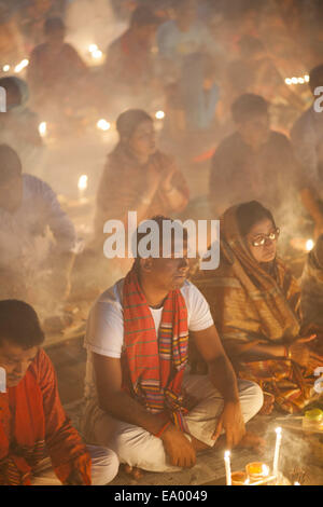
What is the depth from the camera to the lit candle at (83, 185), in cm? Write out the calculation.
Edge pixels: (82, 174), (82, 200)
True span across the view ~ 21.8 cm
Span in pixels = 200 - 174 = 26 px
Focal length ~ 530 px
Depth = focal length * true span / span in pixels = 530 * 21.8 / 26 = 444.4 cm
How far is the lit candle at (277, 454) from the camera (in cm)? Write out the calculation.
Edge pixels: (279, 426), (275, 476)
True span across the view ~ 29.9 cm
Span in pixels = sqrt((279 - 275)**2 + (476 - 426)**2) = 50 px
Depth = focal length * true span / span in pixels = 530 * 29.9 / 50 = 316.9 cm
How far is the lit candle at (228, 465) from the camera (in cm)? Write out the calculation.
Edge pixels: (227, 449), (228, 485)
True span across the view ~ 19.9 cm
Span in pixels = sqrt((228 - 227)**2 + (485 - 449)**2) = 36 px
Depth = focal length * true span / span in pixels = 530 * 19.9 / 36 = 293.0 cm
